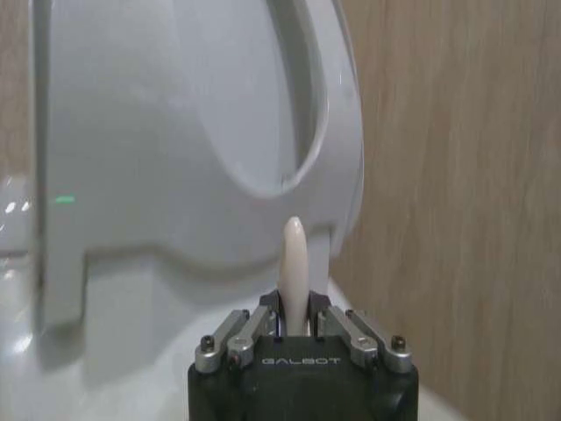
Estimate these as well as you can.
* **viewer distance to point column 441, row 158:** 61.9 cm.
* **line length point column 559, row 381 to point column 216, row 45:** 68.8 cm.
* **point column 217, row 75 or point column 559, row 381 nearer camera:** Point column 217, row 75.
* **camera range to point column 471, row 83:** 58.2 cm.
* **point column 216, row 45 camera distance:** 34.6 cm.
